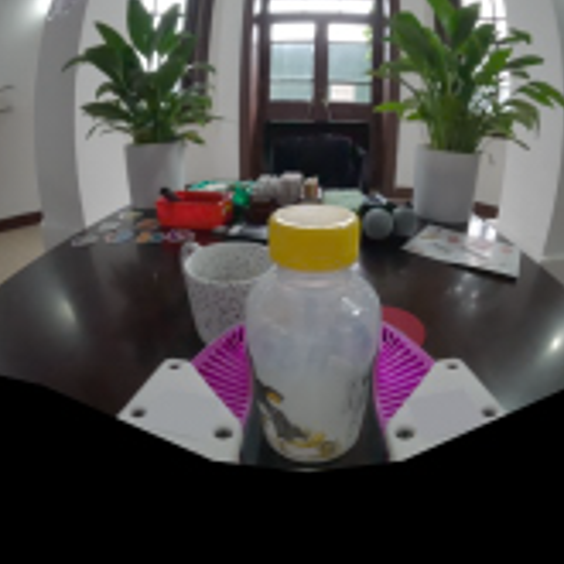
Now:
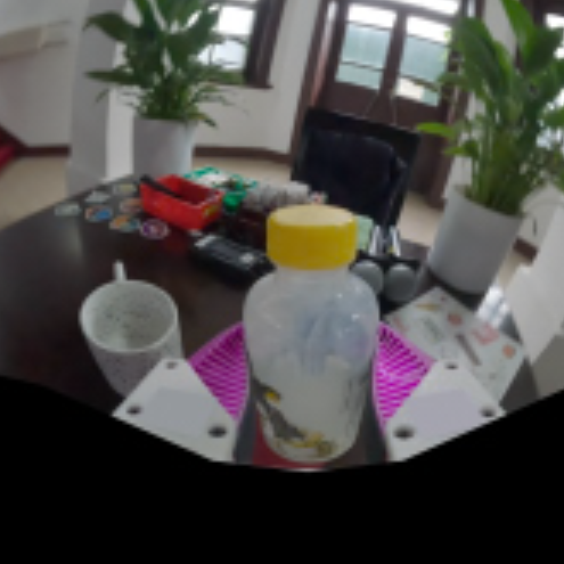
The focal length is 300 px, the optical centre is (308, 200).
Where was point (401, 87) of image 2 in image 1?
[332, 92]
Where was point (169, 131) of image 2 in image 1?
[165, 152]
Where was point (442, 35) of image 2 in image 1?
[362, 35]
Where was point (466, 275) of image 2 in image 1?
[449, 211]
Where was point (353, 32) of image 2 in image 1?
[278, 50]
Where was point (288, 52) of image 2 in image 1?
[221, 82]
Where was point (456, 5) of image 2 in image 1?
[371, 3]
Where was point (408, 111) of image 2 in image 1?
[343, 113]
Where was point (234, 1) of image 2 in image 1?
hidden
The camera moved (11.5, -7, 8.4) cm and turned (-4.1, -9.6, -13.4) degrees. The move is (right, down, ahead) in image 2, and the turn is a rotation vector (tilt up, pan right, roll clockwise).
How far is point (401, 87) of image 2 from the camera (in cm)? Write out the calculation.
Match in image 1: (332, 92)
Lens distortion: too large to triangulate
Depth ≈ 321.2 cm
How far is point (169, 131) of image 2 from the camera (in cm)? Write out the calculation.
Match in image 1: (165, 152)
Lens distortion: too large to triangulate
Depth ≈ 58.0 cm
